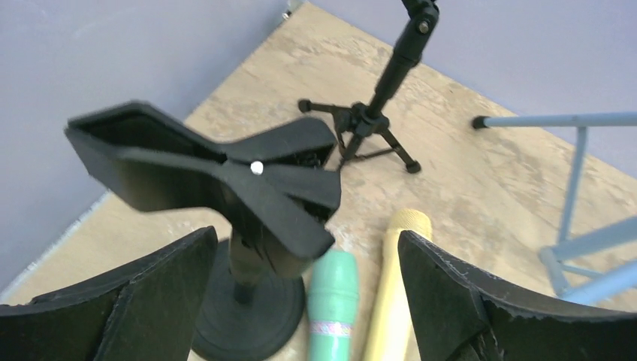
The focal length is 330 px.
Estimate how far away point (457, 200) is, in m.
0.406
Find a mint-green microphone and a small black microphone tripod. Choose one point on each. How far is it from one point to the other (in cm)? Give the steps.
Mint-green microphone: at (333, 293), depth ≈ 27.0 cm
Small black microphone tripod: at (359, 119), depth ≈ 30.7 cm
Offset across the image ≈ 15.4 cm
Depth offset = 30.7 − 27.0 = 3.7 cm
Total distance = √(offset across the image² + depth offset²) = √(15.4² + 3.7²) = 15.8 cm
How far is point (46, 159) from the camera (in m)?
0.246
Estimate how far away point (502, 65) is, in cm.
48.2
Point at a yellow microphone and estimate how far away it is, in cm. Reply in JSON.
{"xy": [390, 326], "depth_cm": 27.6}
